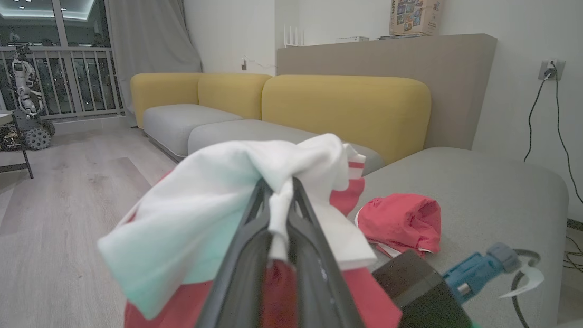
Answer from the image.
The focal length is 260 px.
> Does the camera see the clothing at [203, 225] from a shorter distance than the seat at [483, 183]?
yes
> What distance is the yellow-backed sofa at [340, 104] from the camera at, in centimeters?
142.1
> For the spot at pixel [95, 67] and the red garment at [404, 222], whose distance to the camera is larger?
spot at pixel [95, 67]
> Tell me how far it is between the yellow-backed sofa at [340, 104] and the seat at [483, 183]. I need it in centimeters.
78.2
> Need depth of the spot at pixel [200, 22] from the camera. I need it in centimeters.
306.5
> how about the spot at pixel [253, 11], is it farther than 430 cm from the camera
no
